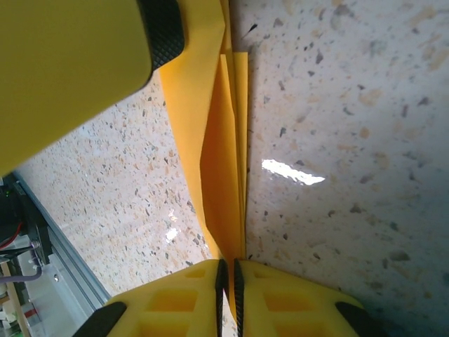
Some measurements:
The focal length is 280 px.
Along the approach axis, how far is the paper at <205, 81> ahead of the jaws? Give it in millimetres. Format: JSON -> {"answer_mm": 13}
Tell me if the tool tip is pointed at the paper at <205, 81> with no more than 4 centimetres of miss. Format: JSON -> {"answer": false}
